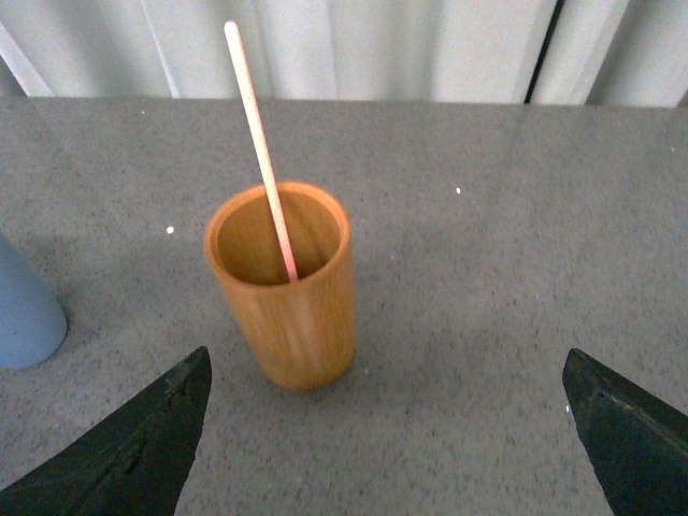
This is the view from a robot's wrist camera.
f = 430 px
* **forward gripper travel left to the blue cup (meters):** 0.16
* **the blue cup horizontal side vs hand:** left
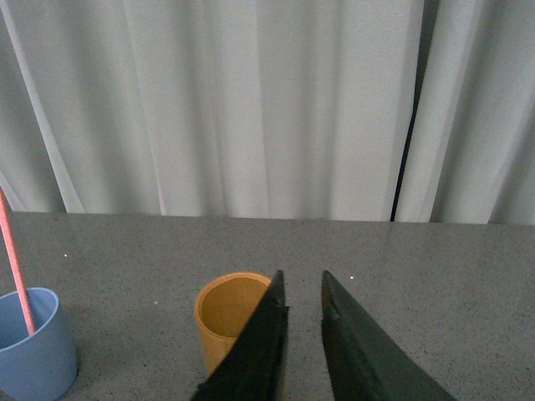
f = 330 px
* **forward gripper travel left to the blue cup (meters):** 0.12
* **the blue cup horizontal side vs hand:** left
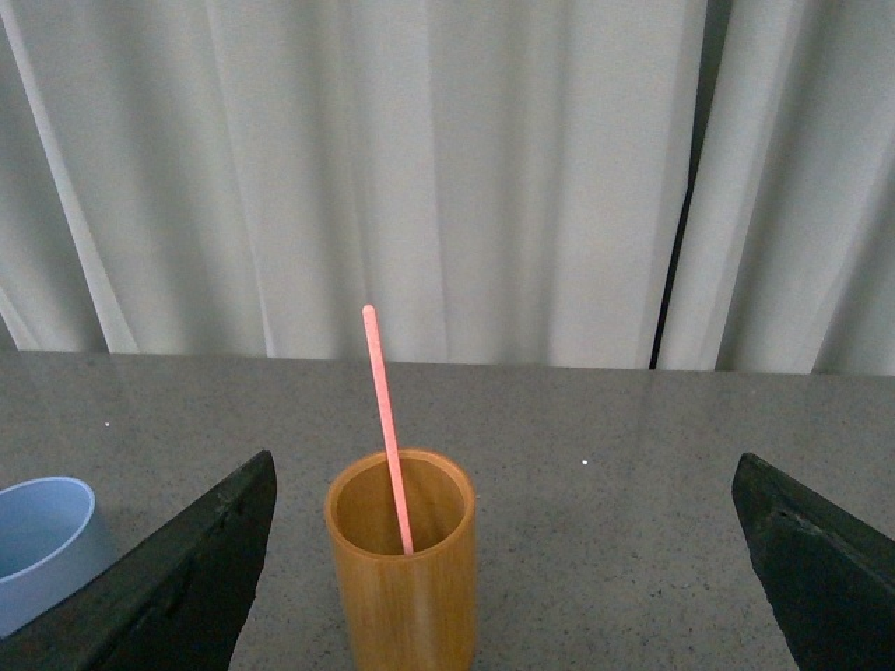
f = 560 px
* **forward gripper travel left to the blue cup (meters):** 0.13
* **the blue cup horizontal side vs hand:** left
